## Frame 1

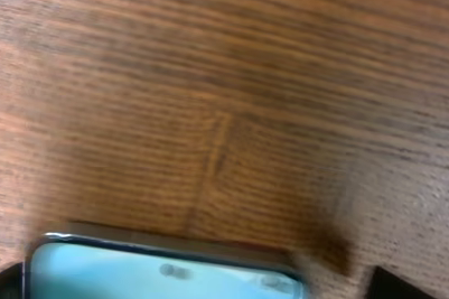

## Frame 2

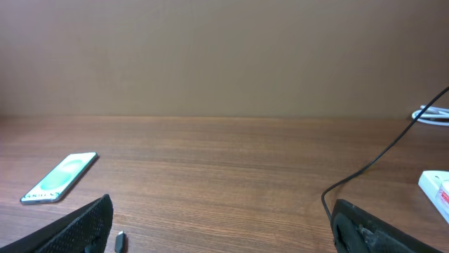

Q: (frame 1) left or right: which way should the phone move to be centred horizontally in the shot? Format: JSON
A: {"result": "right"}
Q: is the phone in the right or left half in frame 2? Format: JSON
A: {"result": "left"}
